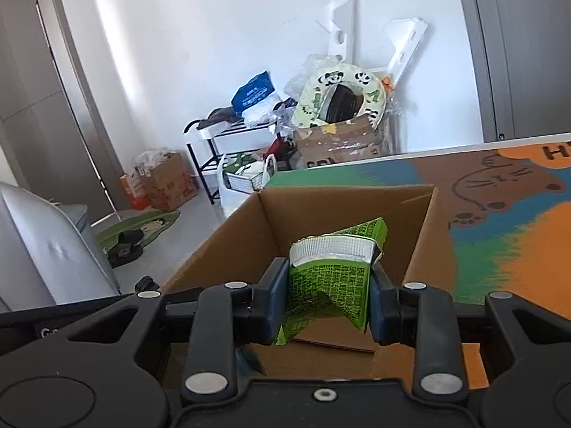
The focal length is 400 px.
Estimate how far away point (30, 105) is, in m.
2.085
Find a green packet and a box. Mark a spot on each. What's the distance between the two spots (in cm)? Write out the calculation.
Green packet: pixel (330, 267), depth ≈ 12.5 cm
Box: pixel (169, 185), depth ≈ 242.2 cm
Offset in the image plane ≈ 99.8 cm
Depth offset = 242.2 - 12.5 = 229.7 cm
Total distance = sqrt(offset in the image plane^2 + depth offset^2) = sqrt(99.8^2 + 229.7^2) = 250.4 cm
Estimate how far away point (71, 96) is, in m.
2.315
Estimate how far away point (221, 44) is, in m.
2.082
